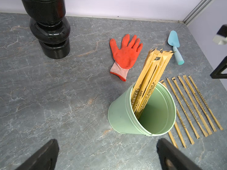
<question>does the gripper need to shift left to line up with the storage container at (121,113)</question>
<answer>Nope.</answer>
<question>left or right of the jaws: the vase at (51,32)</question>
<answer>Looks like left.</answer>
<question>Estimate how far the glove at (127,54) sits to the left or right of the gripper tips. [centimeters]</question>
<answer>My estimate is 8.8 centimeters to the right.</answer>
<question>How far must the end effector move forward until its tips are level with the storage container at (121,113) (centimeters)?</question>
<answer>That'd be 11.4 centimeters.</answer>
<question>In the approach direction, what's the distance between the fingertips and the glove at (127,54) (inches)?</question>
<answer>It's 14.6 inches.</answer>
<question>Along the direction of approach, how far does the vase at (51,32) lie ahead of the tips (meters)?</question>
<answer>Something like 0.241 meters.</answer>
